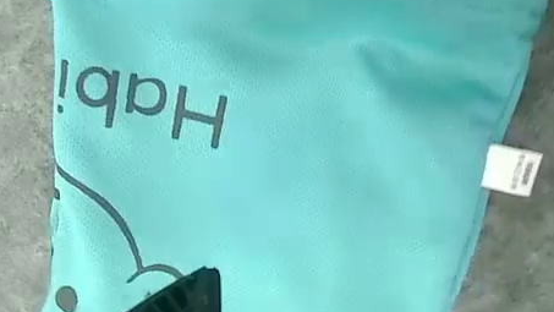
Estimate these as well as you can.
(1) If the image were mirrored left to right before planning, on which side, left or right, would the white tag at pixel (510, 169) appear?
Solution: left
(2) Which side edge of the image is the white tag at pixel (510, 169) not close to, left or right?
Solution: left
